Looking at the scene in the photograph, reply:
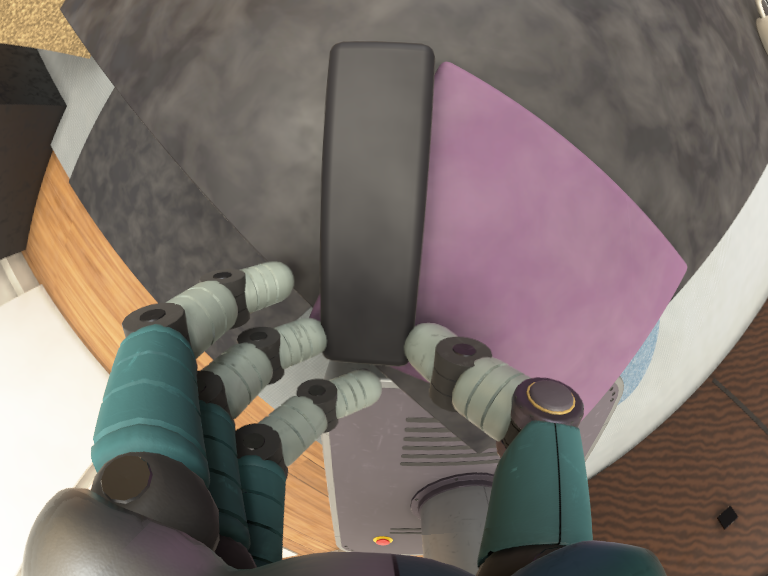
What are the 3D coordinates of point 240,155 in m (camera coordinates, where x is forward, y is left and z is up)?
(0.193, 0.101, 0.093)

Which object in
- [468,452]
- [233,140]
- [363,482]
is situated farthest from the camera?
[363,482]

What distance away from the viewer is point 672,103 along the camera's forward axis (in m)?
0.159

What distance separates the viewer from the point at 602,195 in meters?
0.174

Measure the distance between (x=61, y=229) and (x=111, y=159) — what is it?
0.408 meters

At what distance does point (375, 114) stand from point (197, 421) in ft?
0.515

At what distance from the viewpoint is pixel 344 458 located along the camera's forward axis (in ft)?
1.581

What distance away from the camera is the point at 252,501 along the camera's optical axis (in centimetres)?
10.4

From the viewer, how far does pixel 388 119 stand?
150 mm

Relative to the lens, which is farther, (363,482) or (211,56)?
(363,482)

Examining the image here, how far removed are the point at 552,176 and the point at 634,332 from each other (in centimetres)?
15.9

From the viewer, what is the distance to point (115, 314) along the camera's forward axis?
74.3cm

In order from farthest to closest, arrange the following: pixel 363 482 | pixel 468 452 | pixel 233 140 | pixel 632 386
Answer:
pixel 632 386
pixel 363 482
pixel 468 452
pixel 233 140

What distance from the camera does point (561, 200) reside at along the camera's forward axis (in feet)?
0.583

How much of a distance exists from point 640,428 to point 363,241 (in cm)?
133.3

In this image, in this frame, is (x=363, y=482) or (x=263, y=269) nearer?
(x=263, y=269)

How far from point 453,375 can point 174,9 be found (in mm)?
342

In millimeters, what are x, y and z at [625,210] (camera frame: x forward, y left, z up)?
(177, -174, 56)

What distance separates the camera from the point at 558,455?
0.087 metres

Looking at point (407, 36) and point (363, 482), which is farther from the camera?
point (363, 482)

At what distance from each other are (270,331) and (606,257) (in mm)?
233

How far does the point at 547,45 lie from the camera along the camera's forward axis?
15.8cm

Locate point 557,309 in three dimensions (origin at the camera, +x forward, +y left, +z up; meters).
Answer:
(0.204, -0.125, -0.016)
